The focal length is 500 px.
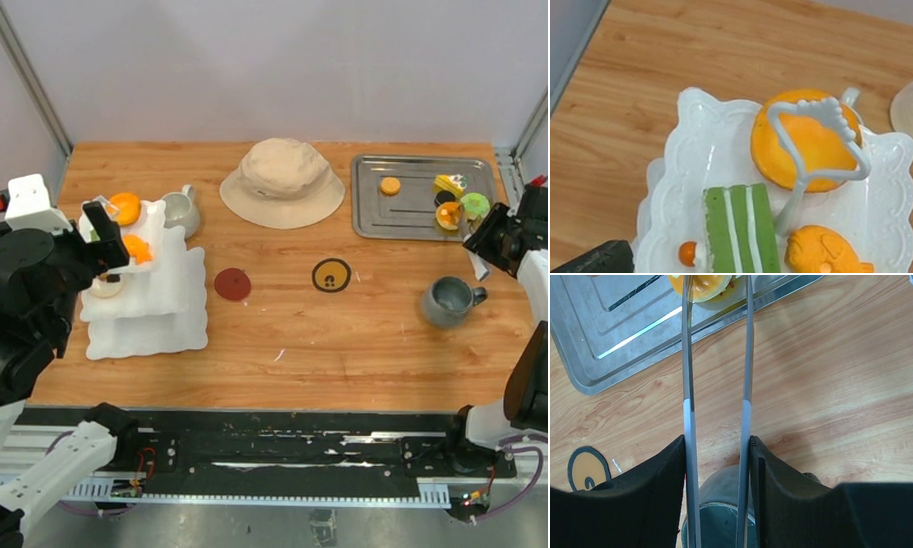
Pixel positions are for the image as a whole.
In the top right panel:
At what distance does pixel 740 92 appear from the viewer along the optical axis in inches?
25.79

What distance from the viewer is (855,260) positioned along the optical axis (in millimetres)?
254

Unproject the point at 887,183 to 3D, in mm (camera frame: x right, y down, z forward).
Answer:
(93, 28, 291)

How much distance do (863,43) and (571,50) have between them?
0.404 m

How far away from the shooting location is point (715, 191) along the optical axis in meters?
0.258

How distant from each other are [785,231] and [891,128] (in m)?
0.413

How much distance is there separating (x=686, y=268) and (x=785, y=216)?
0.191 feet

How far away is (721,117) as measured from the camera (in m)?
0.302

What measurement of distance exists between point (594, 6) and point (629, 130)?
25.0 centimetres

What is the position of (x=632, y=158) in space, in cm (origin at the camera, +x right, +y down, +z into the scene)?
(-11.3, 2.7, 59.4)

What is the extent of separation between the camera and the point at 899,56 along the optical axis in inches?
27.69

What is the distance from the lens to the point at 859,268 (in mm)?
252

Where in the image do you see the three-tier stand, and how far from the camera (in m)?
(885,187), 0.290 m

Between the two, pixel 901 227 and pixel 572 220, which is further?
pixel 572 220

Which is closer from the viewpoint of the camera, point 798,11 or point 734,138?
point 734,138

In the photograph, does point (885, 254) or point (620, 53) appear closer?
point (885, 254)

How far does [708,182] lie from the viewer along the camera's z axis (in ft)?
0.928

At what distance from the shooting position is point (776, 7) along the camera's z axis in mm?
742
